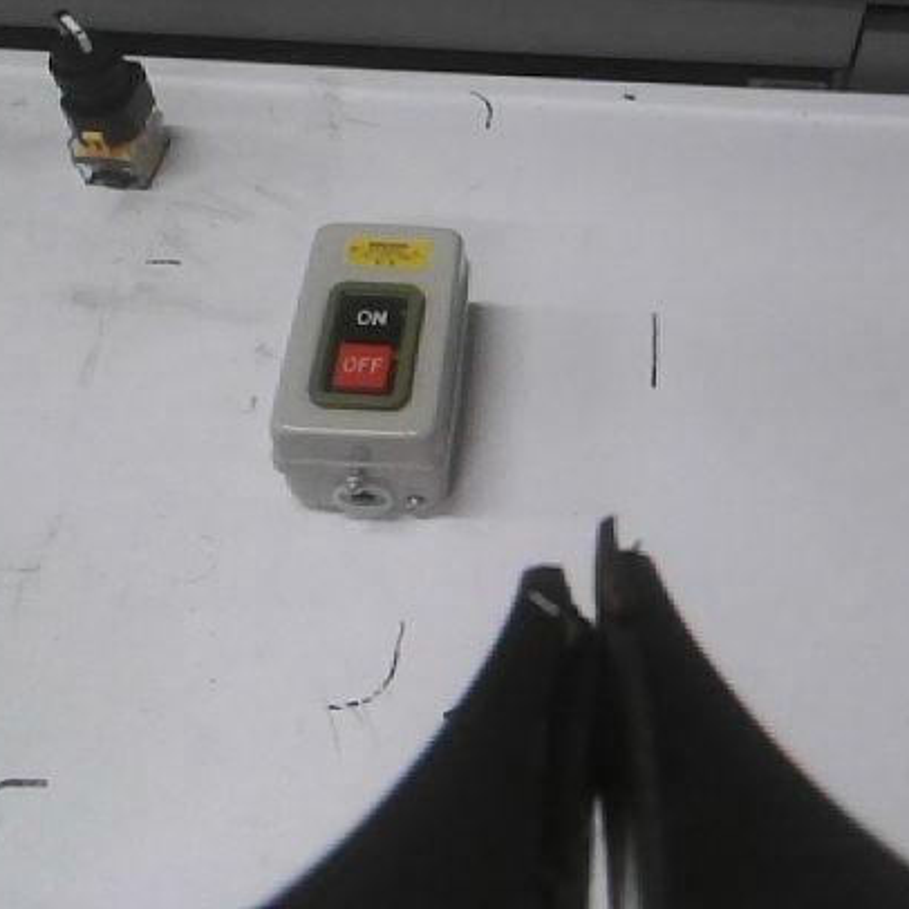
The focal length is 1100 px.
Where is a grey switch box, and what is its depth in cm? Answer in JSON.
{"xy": [370, 377], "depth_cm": 36.2}
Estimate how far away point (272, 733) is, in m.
0.344
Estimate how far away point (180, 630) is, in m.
0.363
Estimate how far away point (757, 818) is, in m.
0.069
